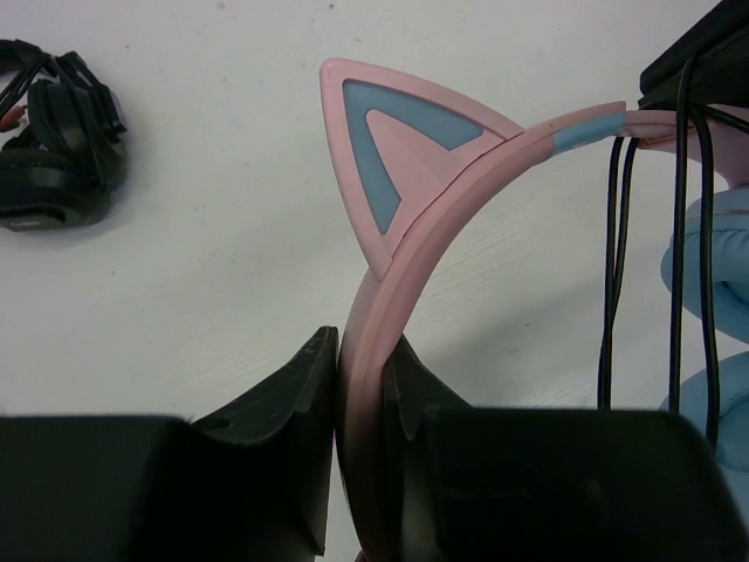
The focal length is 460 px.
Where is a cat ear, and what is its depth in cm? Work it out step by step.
Position in the image: (404, 134)
Endpoints: (320, 78), (440, 193)
Size in the image = √((440 - 320)² + (193 - 78)²) = 166 px
Physical size ≈ 3.9 cm
Depth = focal length × physical size / size in the image = 460 × 3.9 / 166 = 10.8 cm
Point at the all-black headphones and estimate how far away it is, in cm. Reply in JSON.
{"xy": [63, 164], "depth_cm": 33.8}
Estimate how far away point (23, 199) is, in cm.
33.7
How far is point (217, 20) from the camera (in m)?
0.444
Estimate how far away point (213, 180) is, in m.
0.408
